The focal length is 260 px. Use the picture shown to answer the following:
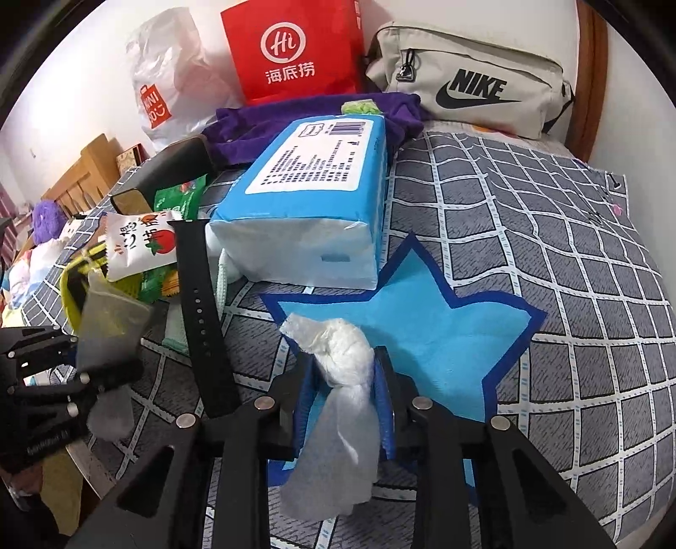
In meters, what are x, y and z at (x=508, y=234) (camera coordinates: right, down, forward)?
(0.114, -0.037, 0.151)

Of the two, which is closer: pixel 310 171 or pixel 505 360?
pixel 505 360

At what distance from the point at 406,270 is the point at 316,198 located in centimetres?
7.1

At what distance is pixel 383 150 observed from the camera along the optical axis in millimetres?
172

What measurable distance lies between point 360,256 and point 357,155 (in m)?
0.067

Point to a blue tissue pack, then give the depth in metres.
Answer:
(313, 197), 0.121 metres

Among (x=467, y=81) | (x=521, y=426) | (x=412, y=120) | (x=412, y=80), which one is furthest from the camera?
(x=412, y=80)

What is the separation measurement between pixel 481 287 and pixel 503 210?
0.271 feet

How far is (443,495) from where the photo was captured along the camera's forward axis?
1.55 inches

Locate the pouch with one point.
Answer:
(107, 320)

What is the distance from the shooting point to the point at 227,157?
266 millimetres

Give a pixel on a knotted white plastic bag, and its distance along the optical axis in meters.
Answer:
(342, 371), 0.102 meters

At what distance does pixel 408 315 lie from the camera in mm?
137

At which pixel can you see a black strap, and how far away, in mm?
[201, 311], 129 mm

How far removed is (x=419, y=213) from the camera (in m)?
0.190

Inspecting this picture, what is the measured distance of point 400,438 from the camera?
62mm

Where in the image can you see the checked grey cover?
(569,262)

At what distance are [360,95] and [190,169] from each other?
290 mm

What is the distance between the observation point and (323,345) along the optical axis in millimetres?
111

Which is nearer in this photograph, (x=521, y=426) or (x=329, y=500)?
(x=329, y=500)

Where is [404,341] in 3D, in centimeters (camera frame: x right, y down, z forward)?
(3.1, 2.7, 12.8)

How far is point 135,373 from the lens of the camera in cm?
12.9
